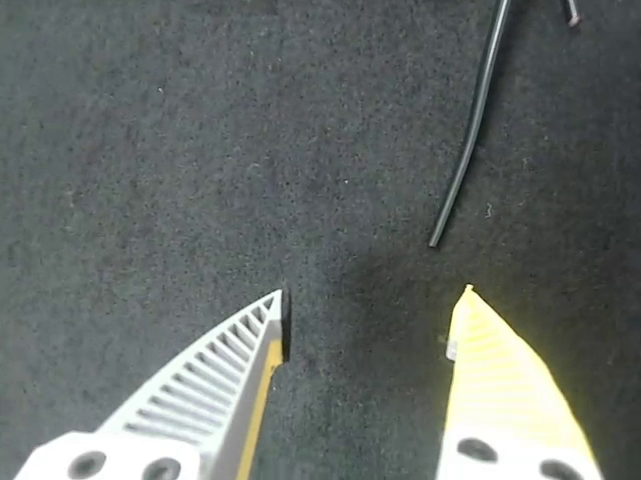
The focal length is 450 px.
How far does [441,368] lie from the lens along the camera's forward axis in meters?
0.14

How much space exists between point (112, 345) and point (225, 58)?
109 mm

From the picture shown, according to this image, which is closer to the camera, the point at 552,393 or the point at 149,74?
the point at 552,393

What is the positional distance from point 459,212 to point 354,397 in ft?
0.23

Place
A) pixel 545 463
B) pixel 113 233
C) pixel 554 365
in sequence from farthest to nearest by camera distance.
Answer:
pixel 113 233, pixel 554 365, pixel 545 463

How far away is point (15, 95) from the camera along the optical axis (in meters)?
0.17

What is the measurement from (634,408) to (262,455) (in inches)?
4.59

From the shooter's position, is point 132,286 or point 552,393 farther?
point 132,286

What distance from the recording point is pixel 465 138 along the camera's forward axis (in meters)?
0.15

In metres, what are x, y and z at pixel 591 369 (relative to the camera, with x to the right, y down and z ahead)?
(0.087, 0.042, 0.140)

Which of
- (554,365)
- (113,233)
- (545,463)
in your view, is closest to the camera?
(545,463)

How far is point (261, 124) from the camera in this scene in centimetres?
15.9

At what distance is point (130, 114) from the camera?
6.51 inches

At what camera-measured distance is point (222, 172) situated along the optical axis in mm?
159

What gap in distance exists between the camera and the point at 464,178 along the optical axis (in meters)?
0.15

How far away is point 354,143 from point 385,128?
1.1 cm

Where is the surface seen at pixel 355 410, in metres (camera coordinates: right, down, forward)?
(0.015, 0.057, 0.148)

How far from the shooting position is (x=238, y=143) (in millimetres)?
159

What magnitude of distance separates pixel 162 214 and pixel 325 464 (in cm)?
10.0

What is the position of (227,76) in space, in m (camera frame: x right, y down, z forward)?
(-0.029, -0.056, 0.161)

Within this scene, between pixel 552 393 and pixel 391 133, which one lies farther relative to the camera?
pixel 391 133

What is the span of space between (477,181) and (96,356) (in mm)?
143

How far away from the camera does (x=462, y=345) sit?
4.19 inches
